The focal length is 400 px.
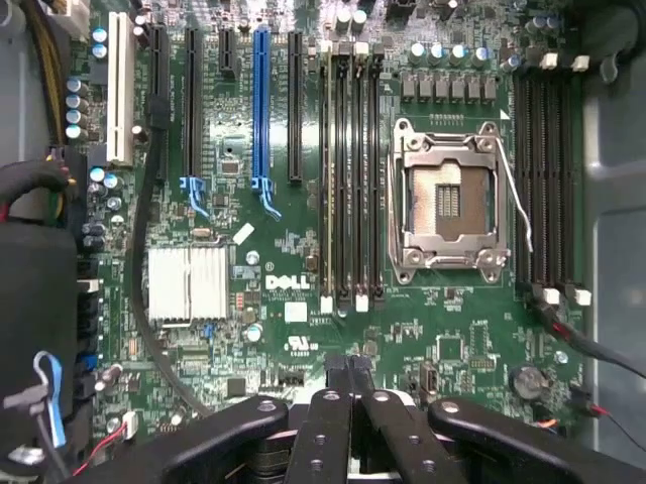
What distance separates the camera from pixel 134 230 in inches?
8.96

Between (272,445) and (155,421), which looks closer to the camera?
(272,445)

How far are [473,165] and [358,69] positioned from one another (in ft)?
0.302

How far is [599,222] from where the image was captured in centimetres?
24.6

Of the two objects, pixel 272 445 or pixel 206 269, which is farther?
pixel 206 269

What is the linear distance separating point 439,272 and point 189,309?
0.153 m

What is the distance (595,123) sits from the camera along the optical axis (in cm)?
25.2

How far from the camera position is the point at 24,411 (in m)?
0.145

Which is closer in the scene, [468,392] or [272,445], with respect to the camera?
[272,445]

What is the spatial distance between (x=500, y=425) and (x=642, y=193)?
196 millimetres

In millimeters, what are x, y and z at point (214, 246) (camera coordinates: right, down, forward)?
(-65, 0, 239)

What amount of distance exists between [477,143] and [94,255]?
243mm

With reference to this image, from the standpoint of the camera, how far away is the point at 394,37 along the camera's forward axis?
0.249 metres

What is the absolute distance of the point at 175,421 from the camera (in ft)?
0.768

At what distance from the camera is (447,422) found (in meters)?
0.096

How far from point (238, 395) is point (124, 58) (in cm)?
20.7

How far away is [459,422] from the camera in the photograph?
0.095 metres

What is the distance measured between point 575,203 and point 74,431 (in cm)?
32.9

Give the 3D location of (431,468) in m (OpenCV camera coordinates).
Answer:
(0.021, 0.042, 0.074)

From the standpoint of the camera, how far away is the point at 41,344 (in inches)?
7.12

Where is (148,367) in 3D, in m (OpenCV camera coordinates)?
(-0.103, 0.072, 0.236)
